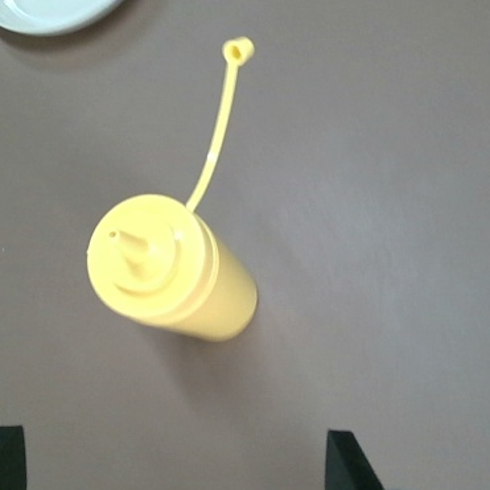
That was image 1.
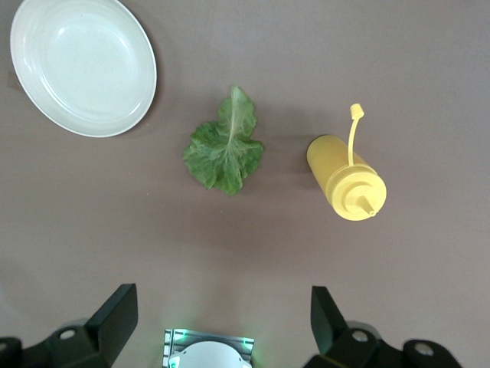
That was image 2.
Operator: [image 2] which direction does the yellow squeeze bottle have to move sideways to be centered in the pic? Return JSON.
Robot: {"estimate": "left"}
